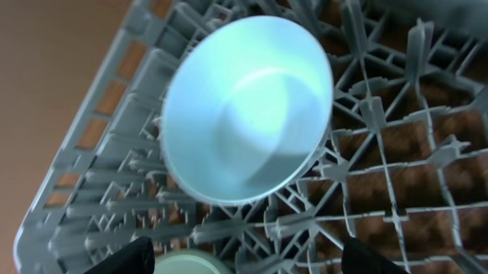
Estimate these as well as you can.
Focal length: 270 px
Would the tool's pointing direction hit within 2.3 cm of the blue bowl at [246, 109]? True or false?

true

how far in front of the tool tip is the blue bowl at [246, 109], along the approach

13.9 cm

